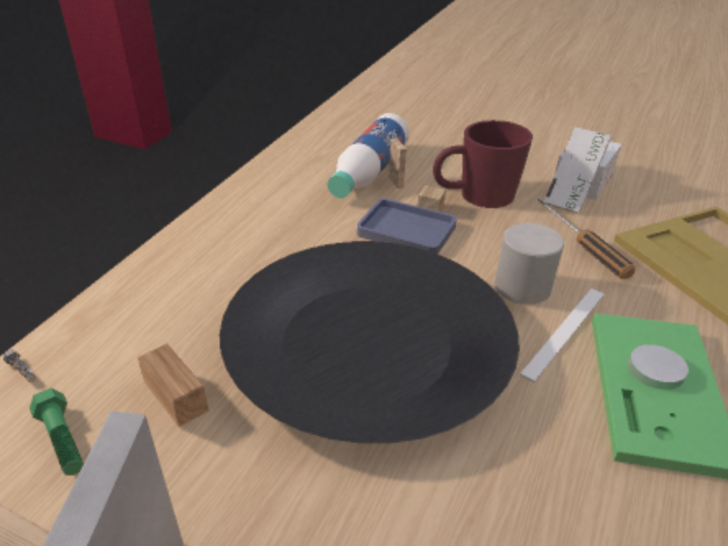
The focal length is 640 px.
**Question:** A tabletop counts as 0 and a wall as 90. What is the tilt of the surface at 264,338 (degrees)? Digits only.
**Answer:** 18

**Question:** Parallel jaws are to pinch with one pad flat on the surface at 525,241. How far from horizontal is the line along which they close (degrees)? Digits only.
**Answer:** 89

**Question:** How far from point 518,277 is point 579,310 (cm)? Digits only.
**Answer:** 6.7

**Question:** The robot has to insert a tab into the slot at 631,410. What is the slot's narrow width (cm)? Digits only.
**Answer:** 0.9

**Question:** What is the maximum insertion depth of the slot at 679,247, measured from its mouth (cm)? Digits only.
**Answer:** 0.5

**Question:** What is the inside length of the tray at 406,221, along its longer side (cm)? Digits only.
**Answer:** 8.9

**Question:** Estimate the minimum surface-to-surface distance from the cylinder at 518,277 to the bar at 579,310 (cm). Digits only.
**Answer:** 2.7

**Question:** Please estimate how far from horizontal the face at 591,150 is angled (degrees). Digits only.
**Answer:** 47

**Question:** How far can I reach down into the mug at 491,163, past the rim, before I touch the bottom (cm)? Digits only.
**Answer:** 7.6

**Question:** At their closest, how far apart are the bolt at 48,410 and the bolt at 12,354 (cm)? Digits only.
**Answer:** 3.8

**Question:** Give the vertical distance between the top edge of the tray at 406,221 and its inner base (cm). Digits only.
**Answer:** 0.9

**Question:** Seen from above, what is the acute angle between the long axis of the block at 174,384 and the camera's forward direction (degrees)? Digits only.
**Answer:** 42

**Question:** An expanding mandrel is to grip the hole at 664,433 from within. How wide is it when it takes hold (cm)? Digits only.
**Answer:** 1.4

